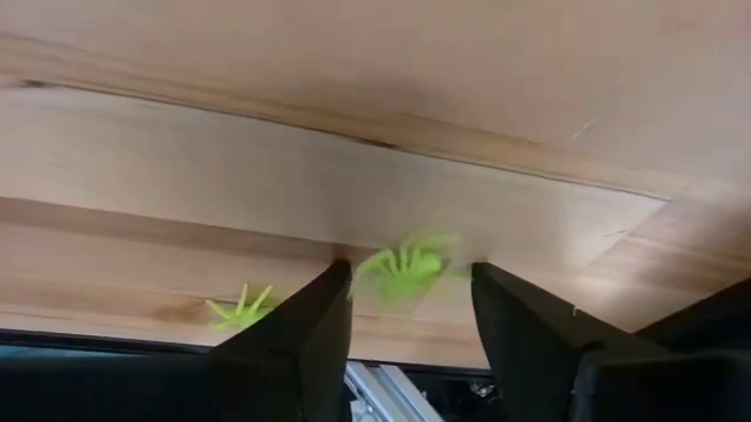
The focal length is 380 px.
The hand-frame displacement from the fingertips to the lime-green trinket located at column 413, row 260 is 2 mm to the left, 7 mm up and 4 mm back.
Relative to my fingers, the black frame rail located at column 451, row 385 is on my right.
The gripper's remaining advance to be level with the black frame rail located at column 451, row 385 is 53 mm.
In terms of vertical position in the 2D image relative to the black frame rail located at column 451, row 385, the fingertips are further up.
